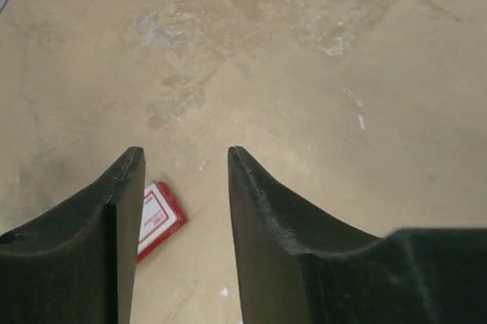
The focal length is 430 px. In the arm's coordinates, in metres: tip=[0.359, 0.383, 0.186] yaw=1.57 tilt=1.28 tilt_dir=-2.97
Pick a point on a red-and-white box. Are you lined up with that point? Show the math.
Red-and-white box: at (162, 217)
Going straight down, the gripper lands at: (310, 205)
Offset right in the image: about -0.107 m
Offset up in the image: about -0.004 m
Image right, in the arm's axes = (cos(yaw), sin(yaw)) = (cos(1.57), sin(1.57)) = (0.001, 1.000)
Image up, in the arm's axes = (-sin(yaw), cos(yaw)) = (-1.000, 0.001)
Move = offset right * image right + offset up * image up = -0.107 * (0.001, 1.000) + (-0.004) * (-1.000, 0.001) = (0.004, -0.107) m
Target = tip + move = (0.359, 0.383) + (0.004, -0.107) = (0.363, 0.276) m
Length of the move = sqrt(0.004^2 + (-0.107)^2) = 0.107 m
Lined up (within 0.02 m)? 0.107 >= 0.02, so no
